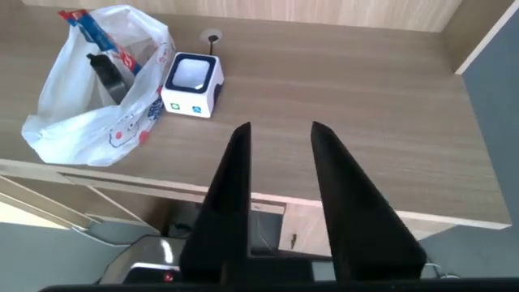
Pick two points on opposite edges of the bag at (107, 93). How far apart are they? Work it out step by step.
True size ~ 21.2 cm
Endpoints: (53, 67), (157, 117)
Size in pixels = sqrt((157 - 53)**2 + (117 - 67)**2) = 115 px
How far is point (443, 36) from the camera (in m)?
0.644
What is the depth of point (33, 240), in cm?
109.3
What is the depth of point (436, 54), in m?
0.607
